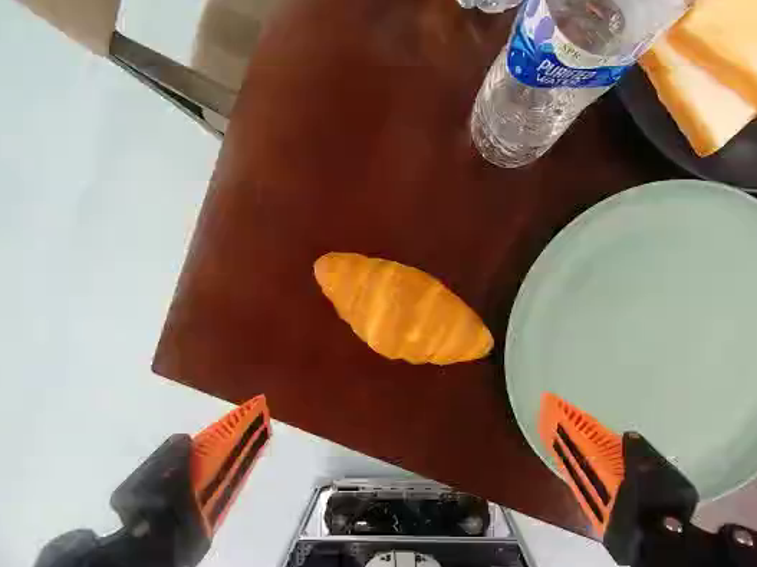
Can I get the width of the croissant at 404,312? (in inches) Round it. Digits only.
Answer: 3
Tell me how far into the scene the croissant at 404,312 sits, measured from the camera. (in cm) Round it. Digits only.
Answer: 24
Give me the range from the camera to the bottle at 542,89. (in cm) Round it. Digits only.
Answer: 17
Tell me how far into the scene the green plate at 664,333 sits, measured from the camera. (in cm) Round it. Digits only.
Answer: 28
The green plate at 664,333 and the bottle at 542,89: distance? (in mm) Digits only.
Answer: 216
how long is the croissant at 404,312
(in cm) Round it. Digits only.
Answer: 14
